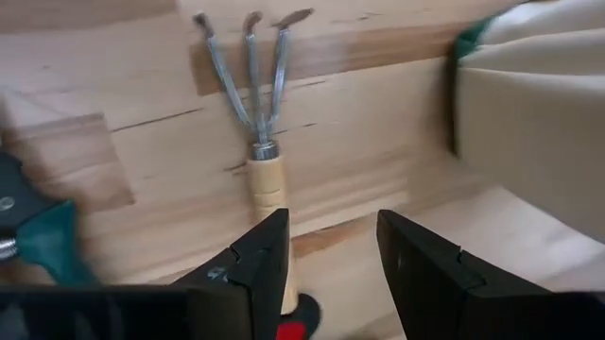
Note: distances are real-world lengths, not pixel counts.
Query: Please determine how far apart the point at 148,112 and the point at 349,191 are. Use a full sentence.
Result: The straight-line distance between the point at 148,112 and the point at 349,191 is 0.120 meters.
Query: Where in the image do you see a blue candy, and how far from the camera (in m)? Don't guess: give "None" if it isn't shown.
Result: None
Query: What's the z-distance of the point at 207,156 from the camera? Use a full sentence.
Result: The z-distance from the camera to the point at 207,156 is 0.158 meters.
Query: is there a wooden-handled fork here
Return a boolean.
Result: True
